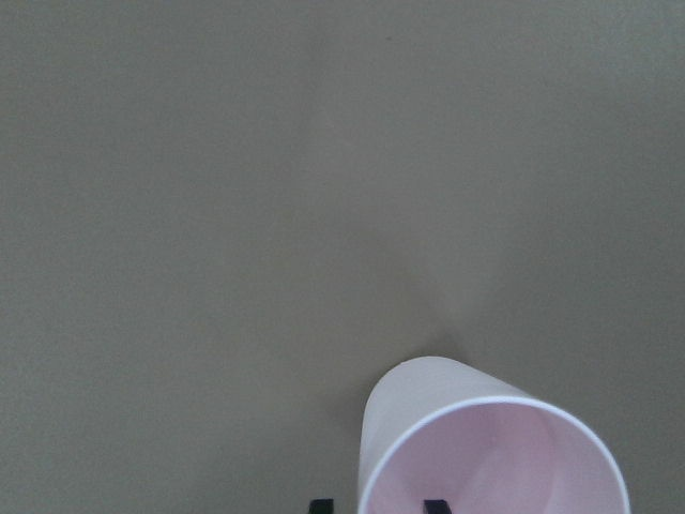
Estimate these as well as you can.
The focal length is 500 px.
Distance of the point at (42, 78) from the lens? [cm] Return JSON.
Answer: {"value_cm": 19.9}
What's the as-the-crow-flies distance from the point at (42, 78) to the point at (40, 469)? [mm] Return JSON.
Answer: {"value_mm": 164}
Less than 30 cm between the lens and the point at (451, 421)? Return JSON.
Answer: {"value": true}
